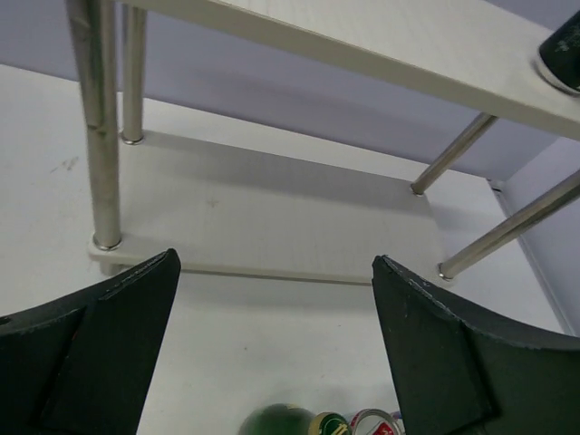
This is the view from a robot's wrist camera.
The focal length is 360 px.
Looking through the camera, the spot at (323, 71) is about 58.8 cm away.
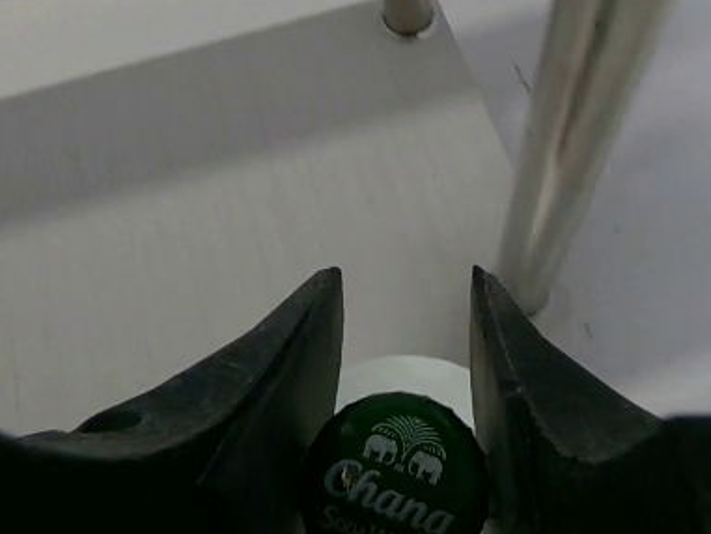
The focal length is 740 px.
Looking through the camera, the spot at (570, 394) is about 8.3 cm away.
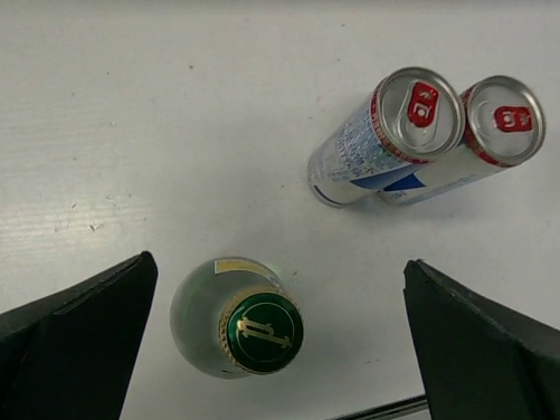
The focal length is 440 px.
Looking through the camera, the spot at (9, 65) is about 31.6 cm away.
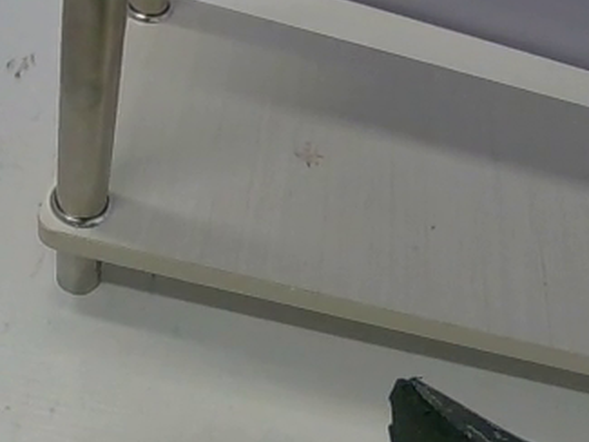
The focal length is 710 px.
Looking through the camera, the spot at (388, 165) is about 41.7 cm away.
